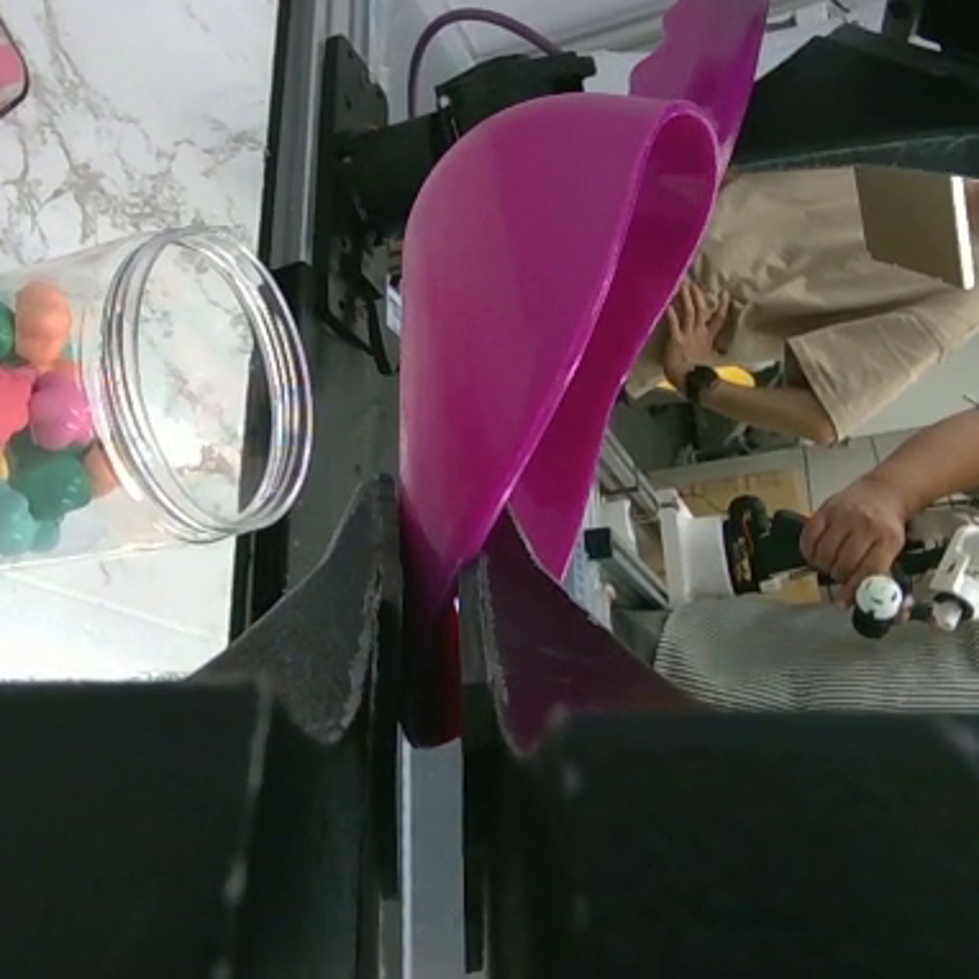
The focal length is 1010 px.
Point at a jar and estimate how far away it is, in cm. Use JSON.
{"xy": [98, 403], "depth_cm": 23.8}
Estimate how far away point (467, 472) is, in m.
0.12
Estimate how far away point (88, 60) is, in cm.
39.9
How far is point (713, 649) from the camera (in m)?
1.00
